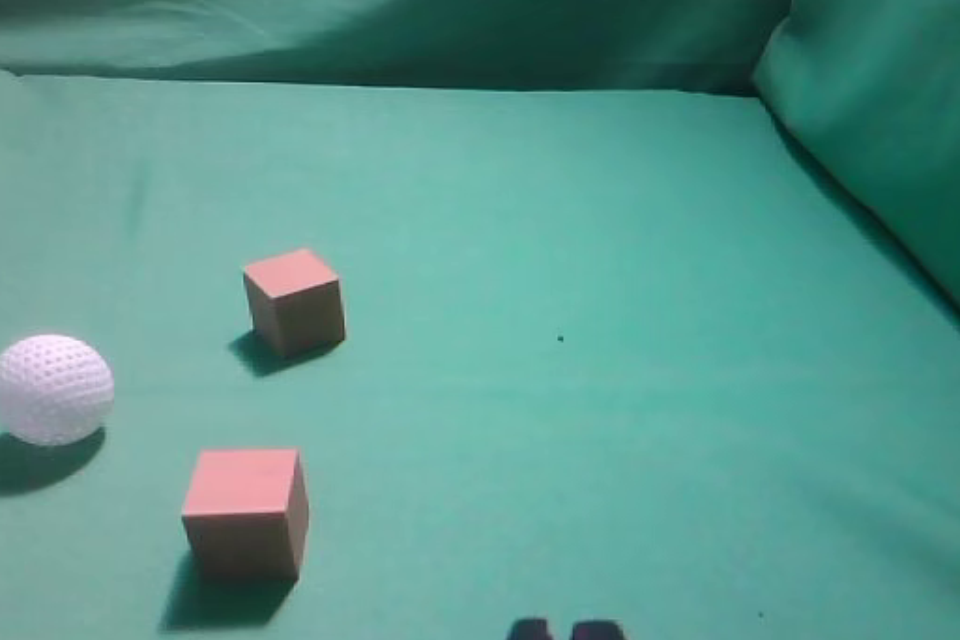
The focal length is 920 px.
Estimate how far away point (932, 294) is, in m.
0.458
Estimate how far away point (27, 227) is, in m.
0.472
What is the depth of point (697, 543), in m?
0.315
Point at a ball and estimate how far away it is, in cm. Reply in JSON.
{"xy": [53, 388], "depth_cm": 32.1}
